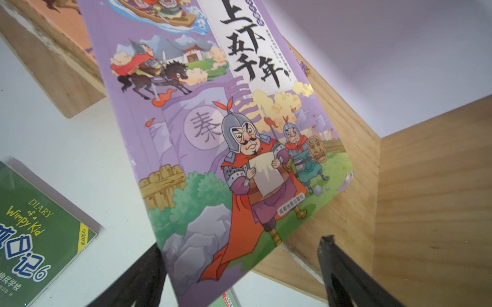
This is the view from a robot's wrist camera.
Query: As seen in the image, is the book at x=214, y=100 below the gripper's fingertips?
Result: no
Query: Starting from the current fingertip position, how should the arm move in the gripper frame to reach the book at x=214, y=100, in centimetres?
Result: left 1.9 centimeters, up 6.5 centimeters, forward 5.0 centimeters
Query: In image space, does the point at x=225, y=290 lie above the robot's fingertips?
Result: no
